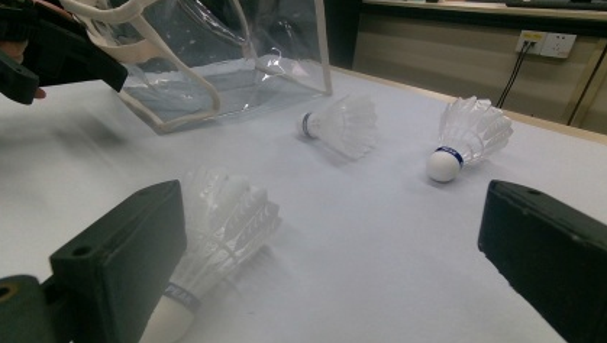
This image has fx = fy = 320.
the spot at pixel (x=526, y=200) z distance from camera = 3 inches
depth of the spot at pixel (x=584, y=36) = 44 inches
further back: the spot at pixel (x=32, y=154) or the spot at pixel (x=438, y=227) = The spot at pixel (x=32, y=154)
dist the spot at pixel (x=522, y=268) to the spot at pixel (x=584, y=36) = 59 inches
